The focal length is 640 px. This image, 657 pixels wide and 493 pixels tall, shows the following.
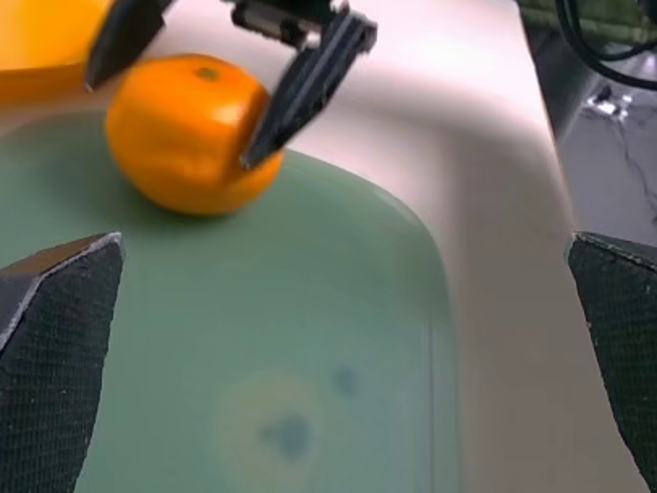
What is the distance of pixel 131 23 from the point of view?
0.280m

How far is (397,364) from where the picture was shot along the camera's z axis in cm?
23.8

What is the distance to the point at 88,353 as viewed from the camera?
0.280 ft

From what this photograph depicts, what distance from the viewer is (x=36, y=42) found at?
33.8cm

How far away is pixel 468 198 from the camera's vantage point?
33.7cm

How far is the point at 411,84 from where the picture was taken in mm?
426

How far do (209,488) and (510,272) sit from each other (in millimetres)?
174

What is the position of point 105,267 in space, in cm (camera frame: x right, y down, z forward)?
(-3.2, 0.3, 9.2)

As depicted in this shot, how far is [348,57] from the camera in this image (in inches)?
9.65

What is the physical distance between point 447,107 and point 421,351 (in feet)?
0.710

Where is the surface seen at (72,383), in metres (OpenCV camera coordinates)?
(-0.033, 0.018, 0.080)

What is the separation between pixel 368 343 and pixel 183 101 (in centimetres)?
11.4

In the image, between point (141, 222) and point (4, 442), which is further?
point (141, 222)

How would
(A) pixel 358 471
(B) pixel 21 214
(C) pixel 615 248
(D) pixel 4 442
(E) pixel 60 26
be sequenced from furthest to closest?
(E) pixel 60 26 > (B) pixel 21 214 > (A) pixel 358 471 > (C) pixel 615 248 > (D) pixel 4 442

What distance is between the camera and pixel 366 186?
0.317m

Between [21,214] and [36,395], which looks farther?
[21,214]

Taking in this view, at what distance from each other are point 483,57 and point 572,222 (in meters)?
0.208

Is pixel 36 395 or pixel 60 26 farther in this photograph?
pixel 60 26

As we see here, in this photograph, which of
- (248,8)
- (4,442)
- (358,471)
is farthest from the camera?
(248,8)

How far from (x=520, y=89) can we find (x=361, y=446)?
344 mm

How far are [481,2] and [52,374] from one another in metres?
0.638

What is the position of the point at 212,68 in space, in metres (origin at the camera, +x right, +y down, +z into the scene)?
(-0.046, -0.072, 0.249)

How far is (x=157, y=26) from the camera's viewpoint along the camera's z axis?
0.967 ft
